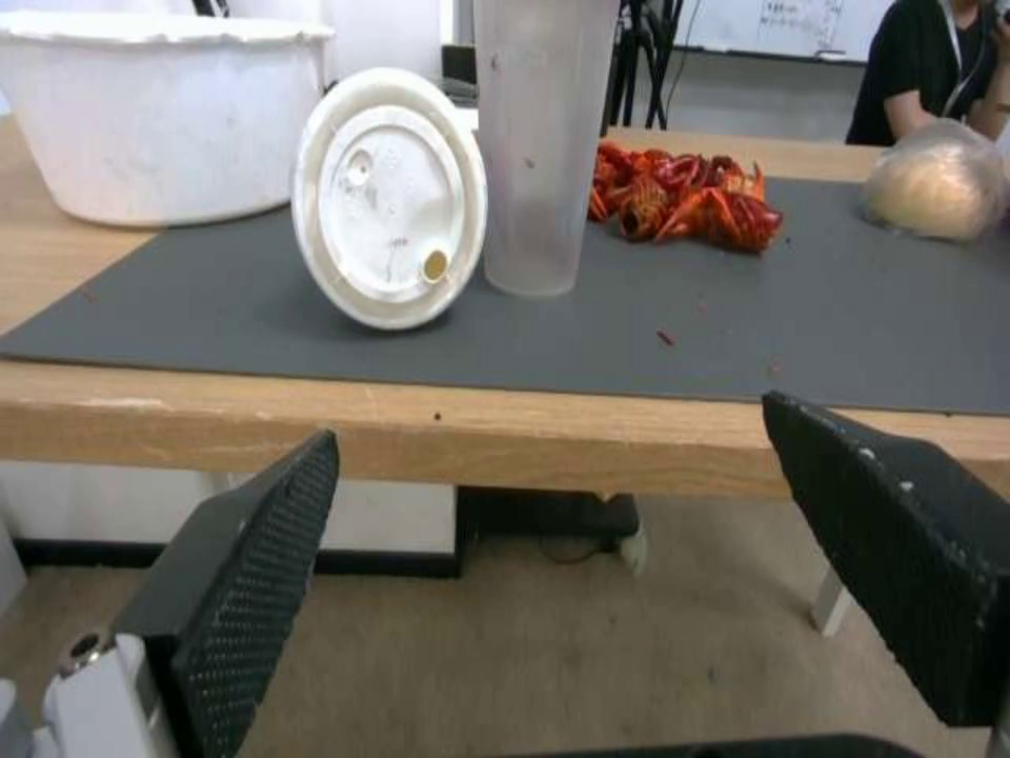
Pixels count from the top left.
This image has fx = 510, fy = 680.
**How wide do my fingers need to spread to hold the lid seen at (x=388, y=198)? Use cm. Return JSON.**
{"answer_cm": 8.7}

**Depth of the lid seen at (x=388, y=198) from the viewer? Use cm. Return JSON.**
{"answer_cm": 22.7}

